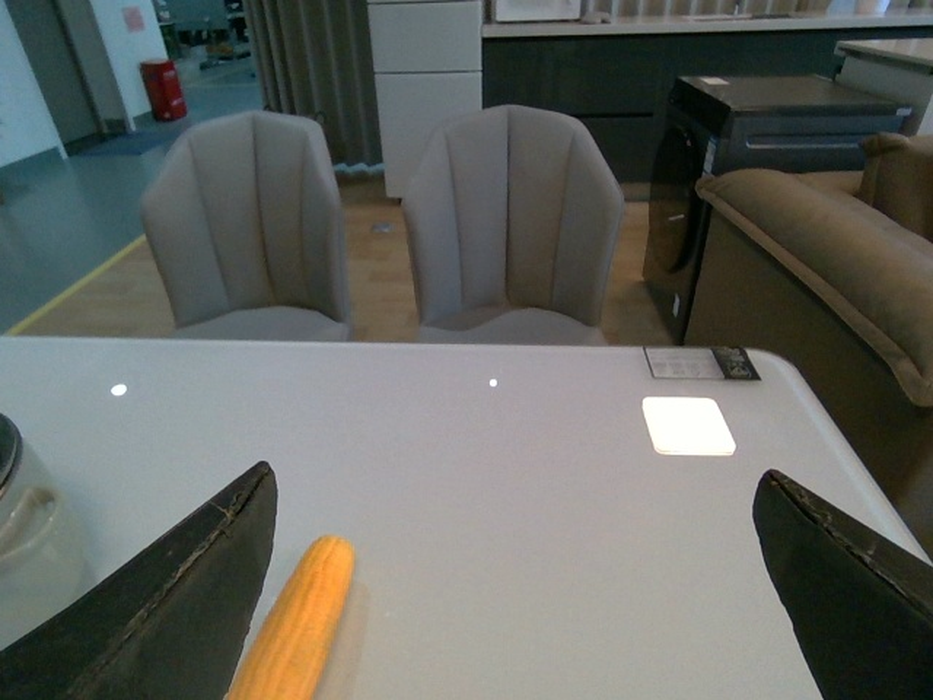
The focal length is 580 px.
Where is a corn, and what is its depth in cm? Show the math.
Location: (295, 624)
Edges: (269, 611), (333, 639)
Size in the image = sqrt((333 - 269)^2 + (639 - 611)^2) = 70 px
Real size ≈ 4.9 cm
Depth = focal length * real size / size in the image = 580 * 4.9 / 70 = 40.6 cm
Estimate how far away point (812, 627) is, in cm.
8.5
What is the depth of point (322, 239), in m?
1.288
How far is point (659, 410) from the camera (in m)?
0.693
